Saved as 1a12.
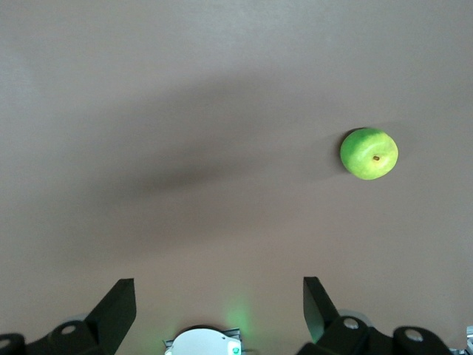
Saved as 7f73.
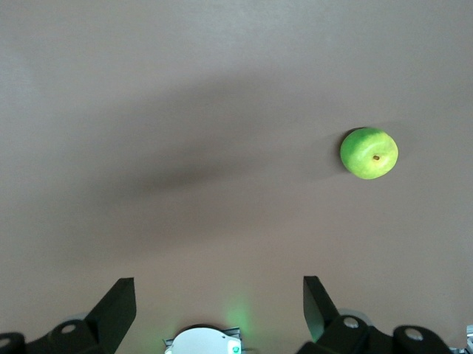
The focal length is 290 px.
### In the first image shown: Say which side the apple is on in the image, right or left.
Right.

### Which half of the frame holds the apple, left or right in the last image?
Right.

